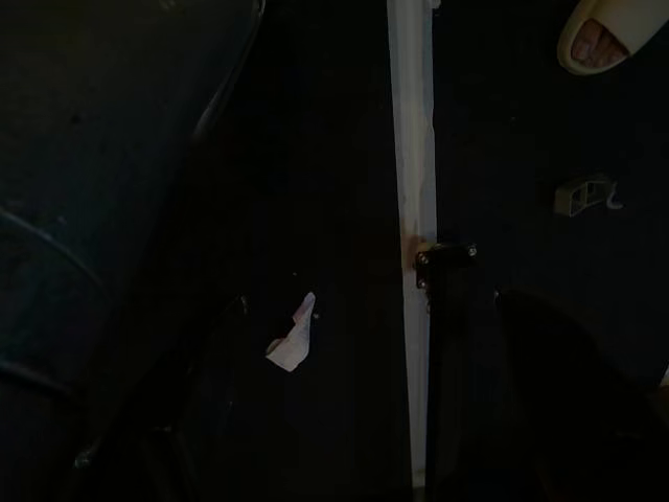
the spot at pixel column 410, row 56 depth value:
0.473 m
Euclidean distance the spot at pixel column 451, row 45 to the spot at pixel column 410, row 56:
0.053 m
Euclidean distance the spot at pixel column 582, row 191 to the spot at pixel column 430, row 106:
0.240 m
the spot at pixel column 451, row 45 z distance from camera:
0.484 m
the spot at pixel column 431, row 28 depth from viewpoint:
0.465 m
